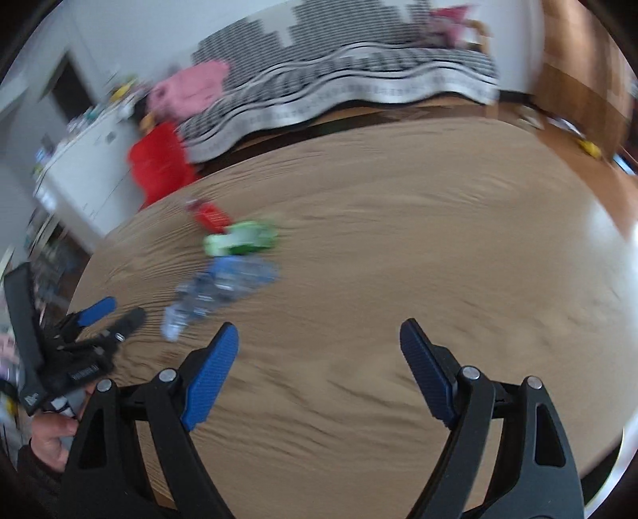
Query: From where this photo was taken, how far away is the wrapper @ x=219, y=289 (cm)?
Result: 22.2
Query: Does the red box @ x=209, y=215 appear closer to the camera than the spot at pixel x=429, y=315 in this picture?
Result: nope
Query: What's the as-the-crow-flies distance from the green packet @ x=241, y=239 to the red box @ x=209, y=215 (cm)?
Result: 5.8
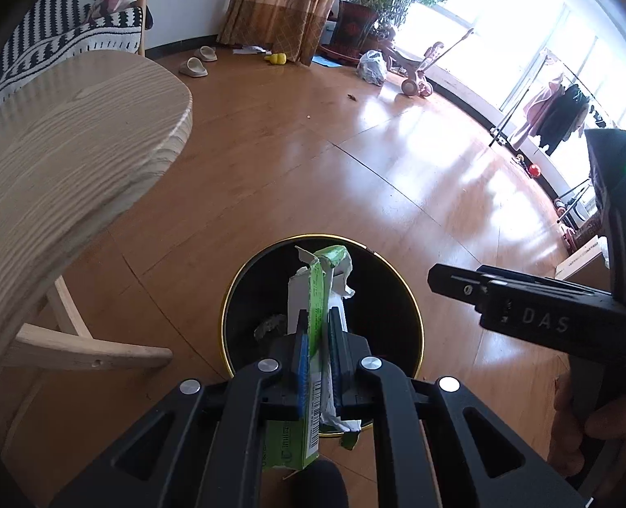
Query: From where this photo was taken, how far away is the spot at pixel x=161, y=86 (cm)?
Result: 12.0
Query: Does the bin @ x=380, y=300 appear closer to the camera than the torn green-and-white carton @ x=315, y=283 in this picture?
Result: nope
Query: What's the as-the-crow-flies distance from the torn green-and-white carton @ x=315, y=283 to the bin @ x=380, y=300 (cm)?
Result: 26.1
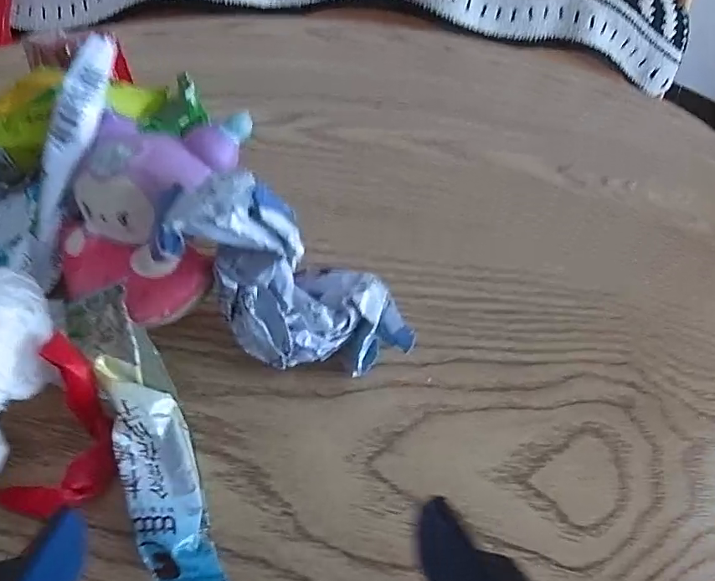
Query: From where this photo was taken, how far away is the spot at pixel x=133, y=103 (cm)?
Result: 20.2
Query: Does the red ribbon @ x=82, y=399 appear closer to the camera than the spot at pixel x=24, y=573 in this picture?
Result: nope
Query: What's the as-the-crow-flies distance from the spot at pixel x=235, y=485 to the spot at pixel x=24, y=573 (cm)?
Result: 8.0
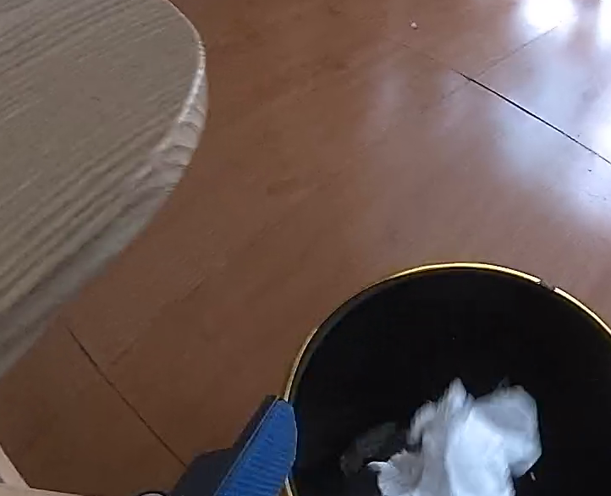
Query: From where this photo was taken, how far away is the spot at pixel x=591, y=39 (cm)?
Result: 108.4
Query: Does the spot at pixel x=364, y=483 appear closer to the camera than the spot at pixel x=48, y=383 in this picture?
Result: yep
Query: What's the as-the-crow-flies distance from the spot at pixel x=114, y=487 to the spot at pixel x=48, y=383 (cm)?
Result: 15.3
